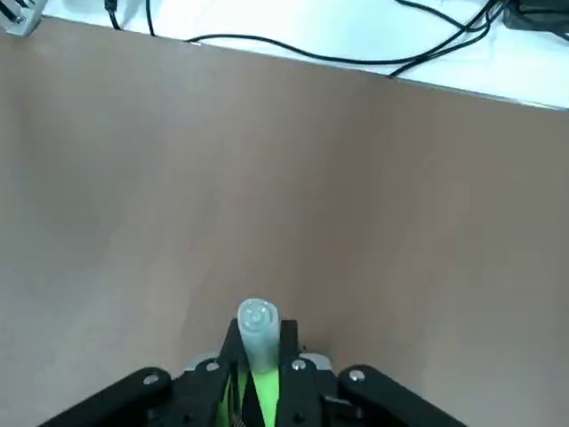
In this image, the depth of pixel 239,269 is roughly 0.342 m.
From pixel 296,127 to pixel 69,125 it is 0.265 m.
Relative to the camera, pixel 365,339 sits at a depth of 0.317 m.
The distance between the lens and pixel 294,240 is 0.346 m.
